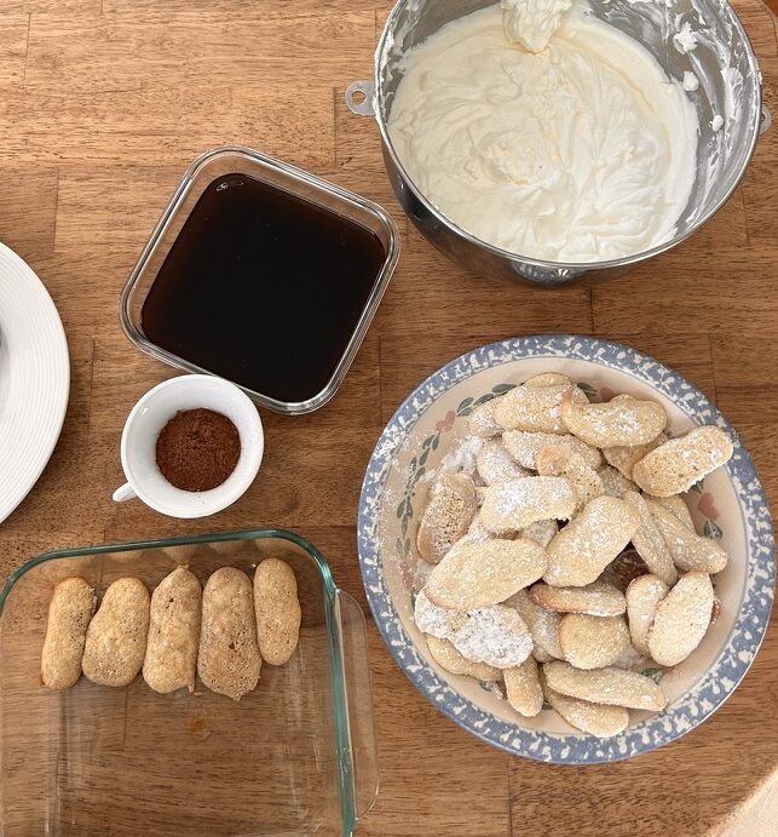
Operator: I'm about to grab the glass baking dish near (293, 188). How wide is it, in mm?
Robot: I'd say 158 mm.
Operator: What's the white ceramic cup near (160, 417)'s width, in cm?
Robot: The white ceramic cup near (160, 417): about 8.3 cm.
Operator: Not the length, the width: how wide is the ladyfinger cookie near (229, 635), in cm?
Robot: Maybe 3.3 cm.
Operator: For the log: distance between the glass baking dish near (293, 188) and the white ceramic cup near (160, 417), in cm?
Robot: Around 16.9 cm, point to point.
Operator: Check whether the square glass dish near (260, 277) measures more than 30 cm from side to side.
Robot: No.
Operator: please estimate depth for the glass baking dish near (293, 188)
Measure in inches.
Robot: It's about 32.9 in away.
